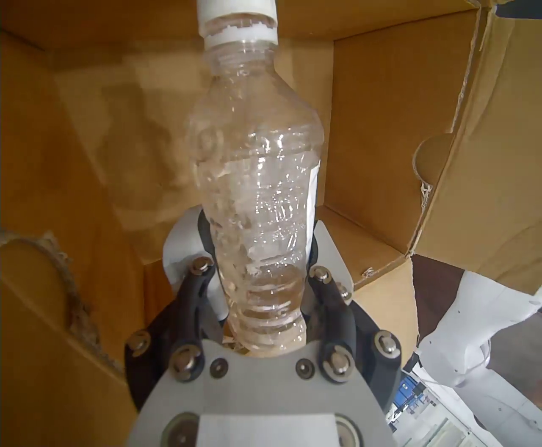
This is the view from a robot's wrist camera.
> how far past the surface at (261,411) is the surface at (467,331), depth-wise
About 0.282 m.
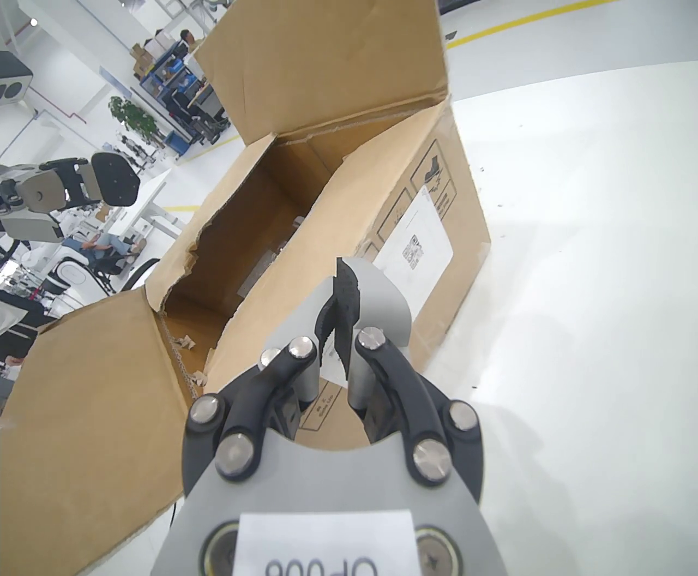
> how far past the surface at (221,23) is the surface at (191,136), depth-wise
About 4.743 m.
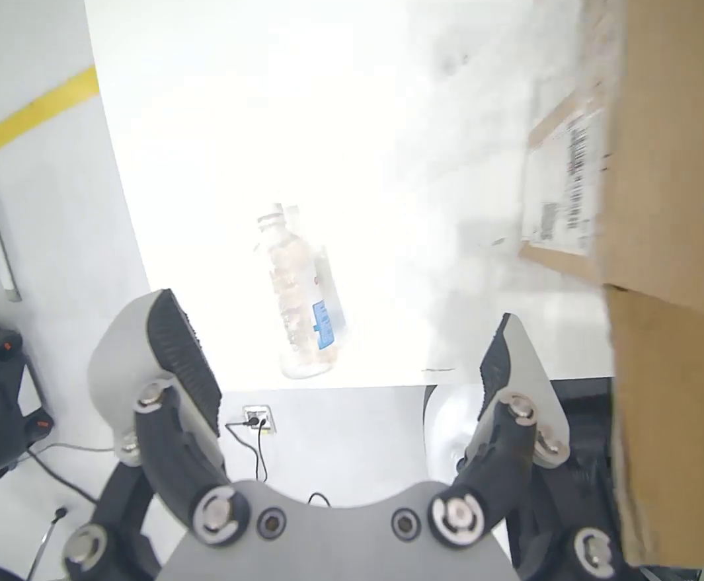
> how far past the surface at (130,465) is the surface at (472,83), depth-wise
About 0.213 m.
